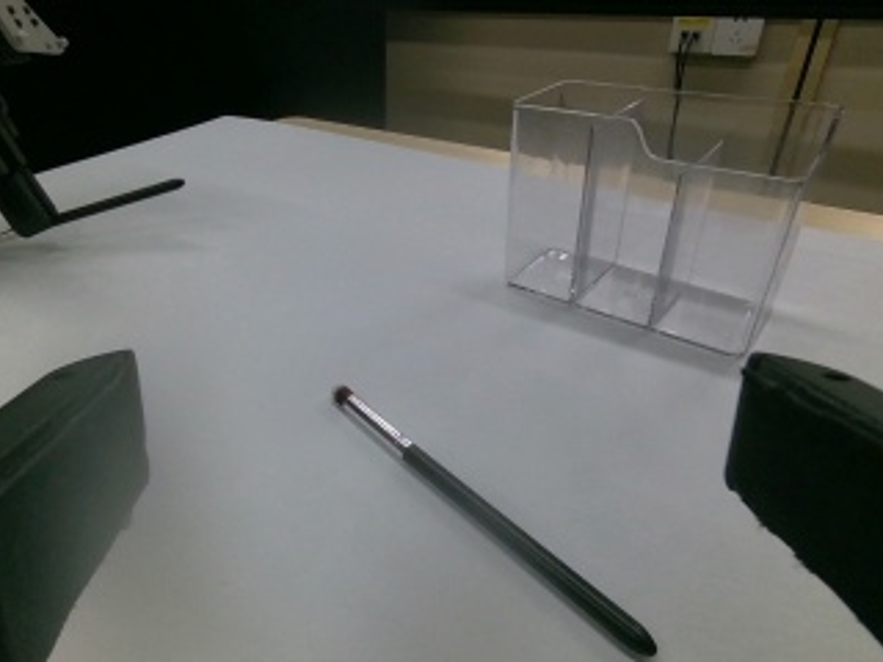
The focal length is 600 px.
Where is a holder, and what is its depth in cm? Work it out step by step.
Location: (663, 172)
Opposite edges: (510, 203), (796, 231)
Apparent size = sqrt((796 - 510)^2 + (231 - 203)^2) = 287 px
Physical size: about 12.7 cm
Distance = focal length * physical size / apparent size = 600 * 12.7 / 287 = 26.6 cm
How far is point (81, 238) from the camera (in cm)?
43.6
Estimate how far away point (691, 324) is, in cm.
28.0
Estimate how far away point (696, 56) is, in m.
1.270
